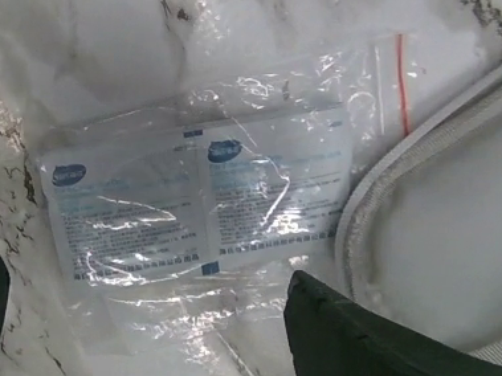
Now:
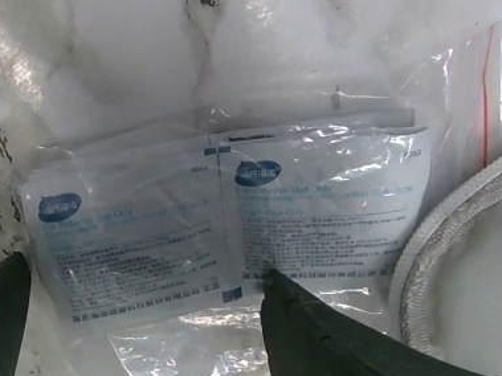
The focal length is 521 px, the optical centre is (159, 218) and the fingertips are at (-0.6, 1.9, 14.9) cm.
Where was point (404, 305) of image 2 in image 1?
[346, 251]
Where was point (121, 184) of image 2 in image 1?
[117, 161]
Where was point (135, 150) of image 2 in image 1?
[128, 131]
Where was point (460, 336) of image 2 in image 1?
[392, 277]
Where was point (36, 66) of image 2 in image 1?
[45, 70]
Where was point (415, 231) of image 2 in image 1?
[351, 193]
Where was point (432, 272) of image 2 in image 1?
[366, 226]
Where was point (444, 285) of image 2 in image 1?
[377, 237]
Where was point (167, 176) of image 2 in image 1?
[154, 153]
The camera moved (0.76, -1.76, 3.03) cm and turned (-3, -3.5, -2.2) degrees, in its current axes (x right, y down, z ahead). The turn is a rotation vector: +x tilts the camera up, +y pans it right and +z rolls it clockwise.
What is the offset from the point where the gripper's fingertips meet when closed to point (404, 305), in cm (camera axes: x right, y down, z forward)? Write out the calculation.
In image 1: (346, 251)
Lens distortion: small
Without the rotation = (346, 251) rotated by (3, 3.5, 2.2) degrees = (381, 232)
Disparity in y = 232 - 305 = -73 px
Pixels from centre = 232 - 218 = 14 px
Depth = (focal length * move down - pixels from centre * move ahead) / disparity = (521 * (-1.76) - 14 * 3.03) / (-73) = (-916.96 - 42.42) / (-73) = -959.38 / (-73) = 13.1 cm
Right of the camera = (x - centre x) * depth / focal length = (404 - 159) * 13.1 / 521 = 6.2 cm
Down from the camera = (y - centre y) * depth / focal length = (305 - 218) * 13.1 / 521 = 2.2 cm
Offset = (right, down, depth) - fingertips = (6.2, 2.2, 13.1) - (-0.6, 1.9, 14.9) = (6.8, 0.3, -1.8) cm
Between the fingers? no
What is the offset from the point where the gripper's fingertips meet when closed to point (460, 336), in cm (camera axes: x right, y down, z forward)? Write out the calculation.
In image 1: (392, 277)
Lens distortion: small
Without the rotation = (392, 277) rotated by (3, 3.5, 2.2) degrees = (428, 261)
Disparity in y = 261 - 336 = -75 px
Pixels from centre = 261 - 218 = 43 px
Depth = (focal length * move down - pixels from centre * move ahead) / disparity = (521 * (-1.76) - 43 * 3.03) / (-75) = (-916.96 - 130.29) / (-75) = -1047.25 / (-75) = 14.0 cm
Right of the camera = (x - centre x) * depth / focal length = (460 - 159) * 14.0 / 521 = 8.1 cm
Down from the camera = (y - centre y) * depth / focal length = (336 - 218) * 14.0 / 521 = 3.2 cm
Offset = (right, down, depth) - fingertips = (8.1, 3.2, 14.0) - (-0.6, 1.9, 14.9) = (8.7, 1.3, -0.9) cm
Between the fingers? no
